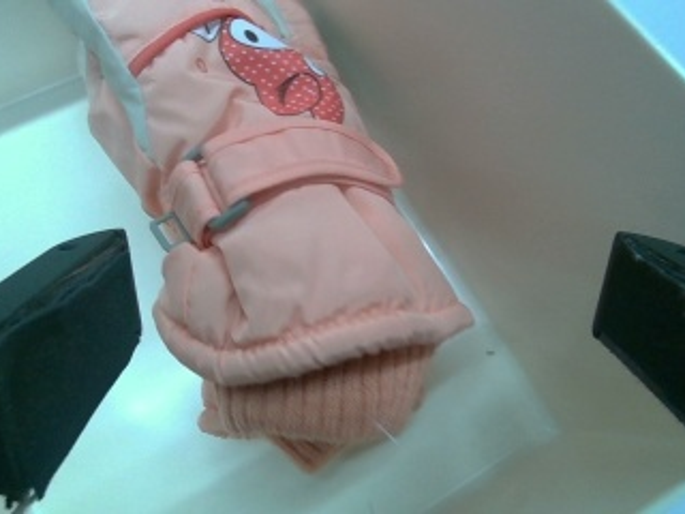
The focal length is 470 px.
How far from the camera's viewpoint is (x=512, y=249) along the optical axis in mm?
182

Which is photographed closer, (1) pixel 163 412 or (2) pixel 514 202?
(2) pixel 514 202

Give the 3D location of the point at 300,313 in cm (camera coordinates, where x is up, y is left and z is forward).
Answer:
(-1.4, 1.0, 11.1)

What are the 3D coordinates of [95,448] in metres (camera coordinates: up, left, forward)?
(-0.078, 0.101, 0.187)

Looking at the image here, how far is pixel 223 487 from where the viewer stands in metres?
0.18

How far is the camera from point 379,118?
220mm

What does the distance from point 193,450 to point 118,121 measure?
13.0cm

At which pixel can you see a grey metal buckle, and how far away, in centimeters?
(227,217), 11.7 centimeters

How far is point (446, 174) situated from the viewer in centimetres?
19.7

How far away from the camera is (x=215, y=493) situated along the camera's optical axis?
18.4 centimetres

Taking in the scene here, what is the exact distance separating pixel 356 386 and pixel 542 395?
0.388 ft

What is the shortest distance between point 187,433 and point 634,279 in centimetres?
17.3

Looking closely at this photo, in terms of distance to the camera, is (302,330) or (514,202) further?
(514,202)

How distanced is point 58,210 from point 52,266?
0.17 metres

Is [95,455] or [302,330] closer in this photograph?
[302,330]

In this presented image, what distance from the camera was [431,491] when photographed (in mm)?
188

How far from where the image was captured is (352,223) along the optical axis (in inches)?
4.83

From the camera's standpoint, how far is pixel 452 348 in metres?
0.21
